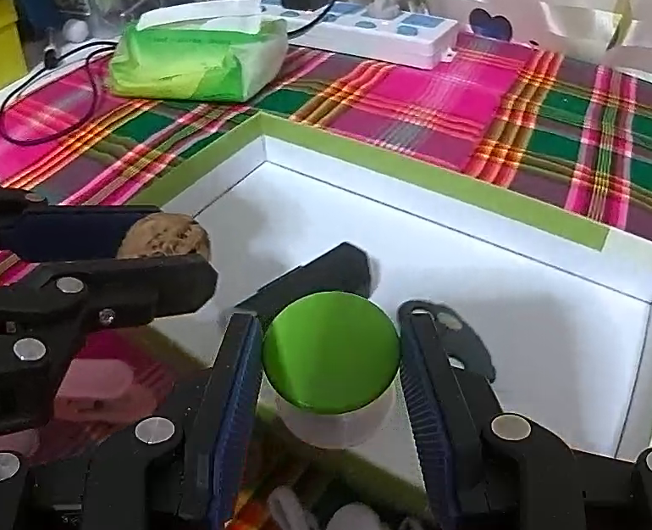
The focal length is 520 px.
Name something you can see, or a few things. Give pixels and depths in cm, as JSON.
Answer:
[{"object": "green-lidded jar", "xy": [330, 365], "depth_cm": 12.2}]

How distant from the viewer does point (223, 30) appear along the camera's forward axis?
0.374m

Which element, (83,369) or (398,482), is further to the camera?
(83,369)

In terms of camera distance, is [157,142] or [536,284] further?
[157,142]

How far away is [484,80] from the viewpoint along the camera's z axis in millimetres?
404

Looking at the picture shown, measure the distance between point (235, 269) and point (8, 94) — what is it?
0.374 meters

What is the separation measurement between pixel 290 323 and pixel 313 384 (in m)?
0.018

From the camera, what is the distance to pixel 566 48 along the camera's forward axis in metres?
0.439

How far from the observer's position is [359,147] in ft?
0.884

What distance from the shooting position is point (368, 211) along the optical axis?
11.04 inches

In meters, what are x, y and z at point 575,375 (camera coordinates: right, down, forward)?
(0.105, 0.049, 0.201)

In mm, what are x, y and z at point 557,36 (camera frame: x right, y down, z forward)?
(227, -216, 435)

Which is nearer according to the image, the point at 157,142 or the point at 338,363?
the point at 338,363

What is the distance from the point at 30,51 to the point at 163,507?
0.630m

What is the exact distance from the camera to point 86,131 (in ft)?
1.190

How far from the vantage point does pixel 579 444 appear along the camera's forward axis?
0.585ft

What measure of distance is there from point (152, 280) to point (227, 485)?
74 millimetres

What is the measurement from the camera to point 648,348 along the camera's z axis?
0.196 meters
